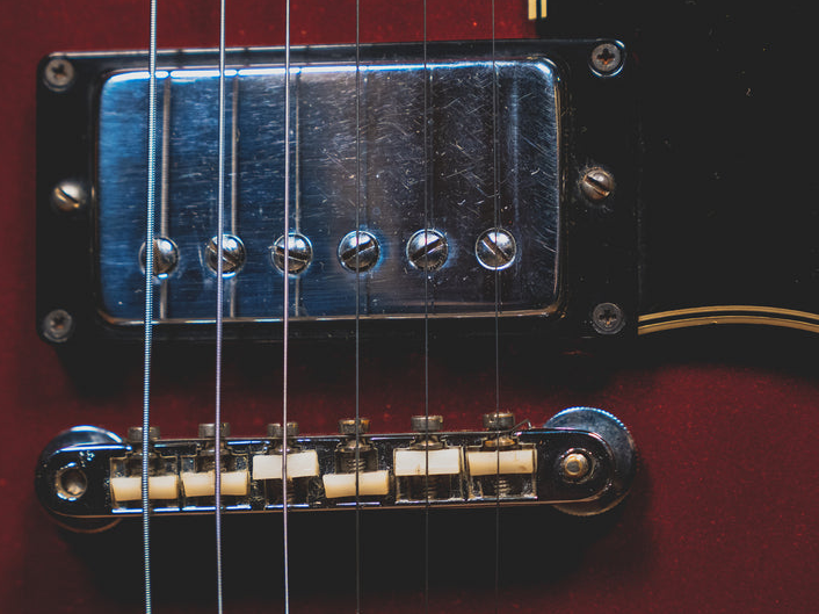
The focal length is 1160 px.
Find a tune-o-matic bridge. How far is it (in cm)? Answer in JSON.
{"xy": [342, 468], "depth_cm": 16.9}
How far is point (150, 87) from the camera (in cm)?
17.3
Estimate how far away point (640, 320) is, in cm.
17.5
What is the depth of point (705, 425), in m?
0.178
